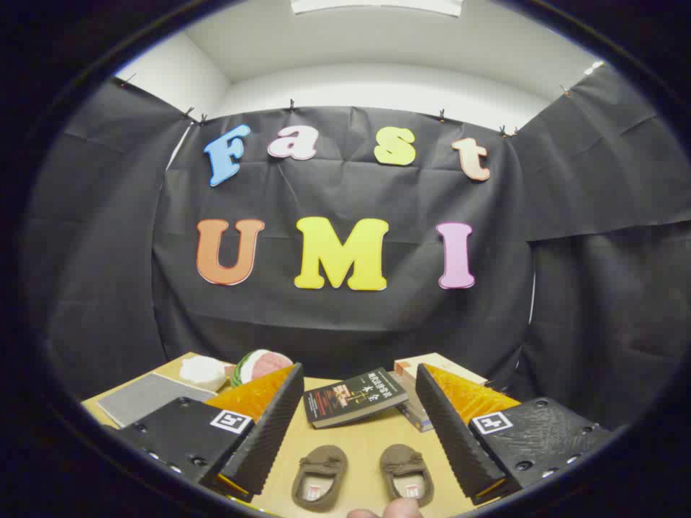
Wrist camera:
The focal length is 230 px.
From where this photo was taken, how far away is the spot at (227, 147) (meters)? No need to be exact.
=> 0.96 m
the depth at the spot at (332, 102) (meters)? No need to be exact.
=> 0.96 m
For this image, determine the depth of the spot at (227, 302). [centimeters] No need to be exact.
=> 85 cm
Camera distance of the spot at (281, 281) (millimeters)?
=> 867 mm
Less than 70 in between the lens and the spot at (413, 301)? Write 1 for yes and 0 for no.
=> 1
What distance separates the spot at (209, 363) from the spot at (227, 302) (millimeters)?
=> 351 mm
